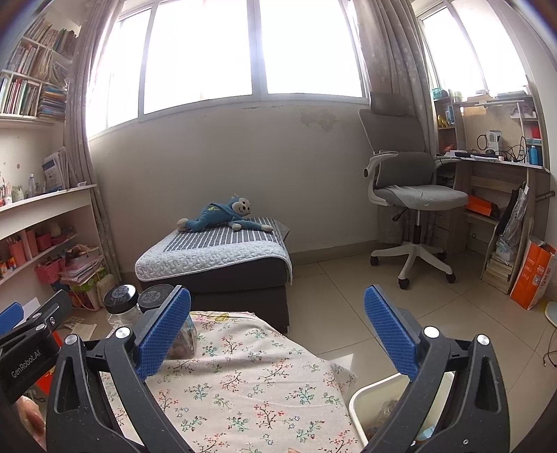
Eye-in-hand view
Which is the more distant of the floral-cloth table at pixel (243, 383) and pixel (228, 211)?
Looks like pixel (228, 211).
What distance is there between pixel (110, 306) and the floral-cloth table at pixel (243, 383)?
It's about 31.5cm.
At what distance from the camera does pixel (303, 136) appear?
Estimated at 121.1cm.
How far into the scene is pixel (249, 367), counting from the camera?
Approximately 37.6cm.
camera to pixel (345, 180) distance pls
About 131.7cm from the camera.
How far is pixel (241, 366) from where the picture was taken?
Looks like 37.7cm.
